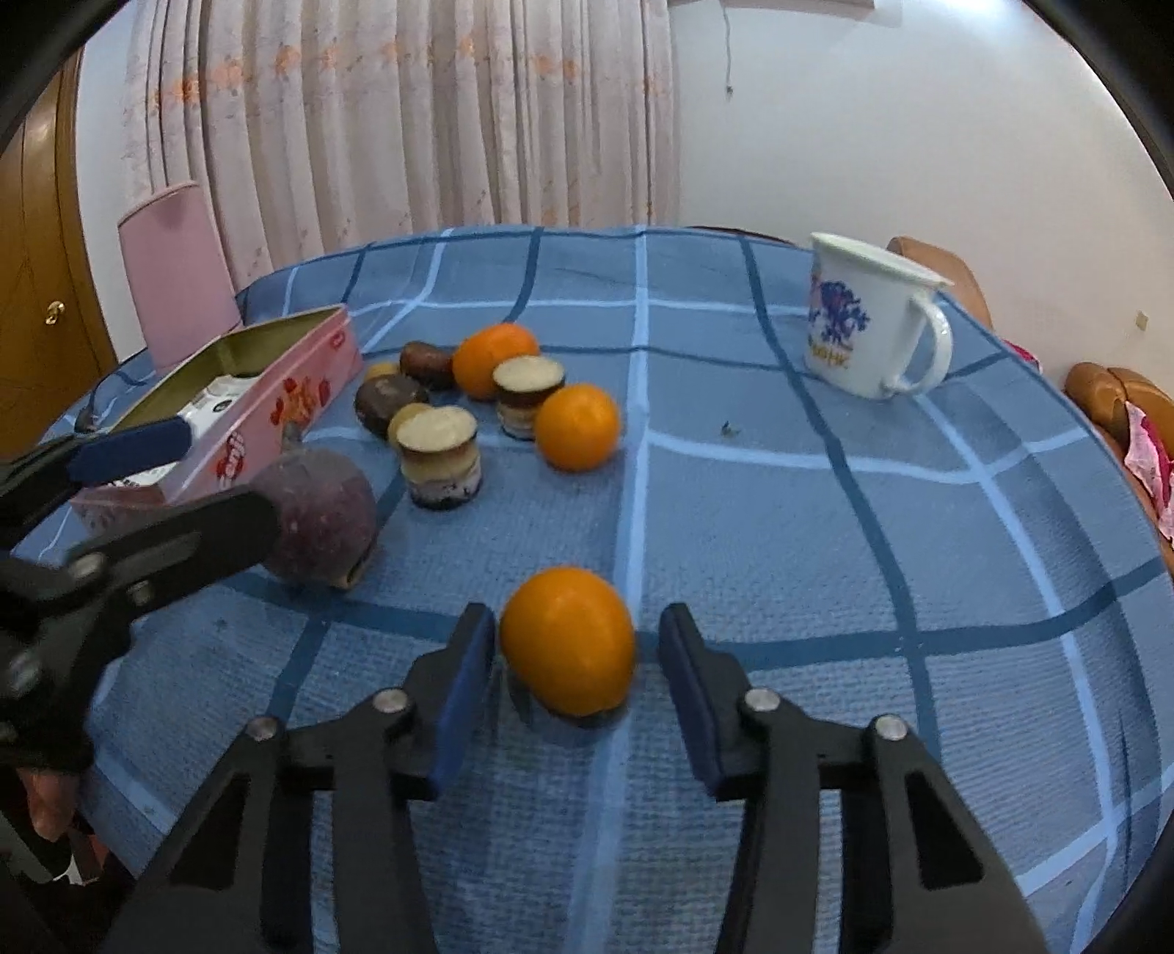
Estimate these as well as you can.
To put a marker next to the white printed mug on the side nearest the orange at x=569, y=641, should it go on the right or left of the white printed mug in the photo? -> left
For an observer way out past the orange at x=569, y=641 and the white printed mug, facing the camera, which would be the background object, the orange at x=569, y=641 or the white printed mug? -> the orange
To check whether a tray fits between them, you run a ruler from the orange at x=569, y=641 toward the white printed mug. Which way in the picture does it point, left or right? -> right
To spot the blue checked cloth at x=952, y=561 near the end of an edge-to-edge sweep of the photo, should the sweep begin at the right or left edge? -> left
